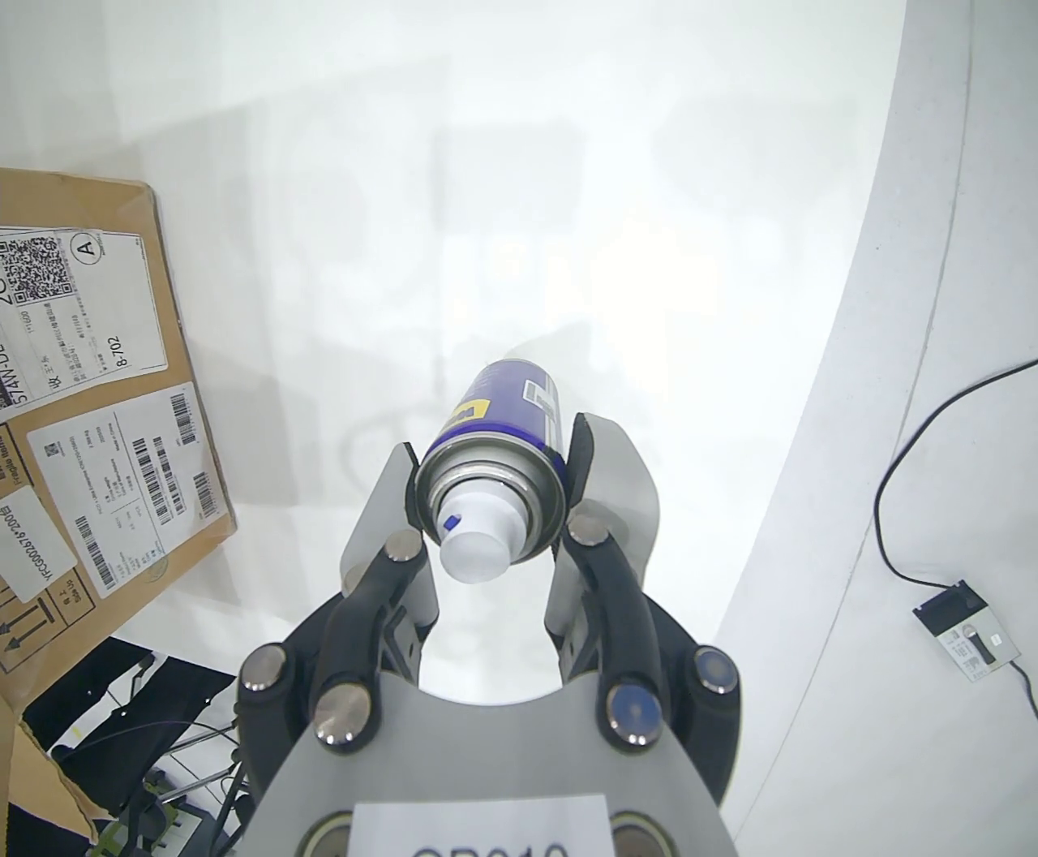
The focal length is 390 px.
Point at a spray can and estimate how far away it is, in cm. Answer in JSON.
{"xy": [508, 405], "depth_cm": 11.9}
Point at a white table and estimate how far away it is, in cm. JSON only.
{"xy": [568, 203], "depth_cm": 17.3}
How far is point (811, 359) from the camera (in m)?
0.179
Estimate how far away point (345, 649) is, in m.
0.067
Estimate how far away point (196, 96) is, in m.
0.181
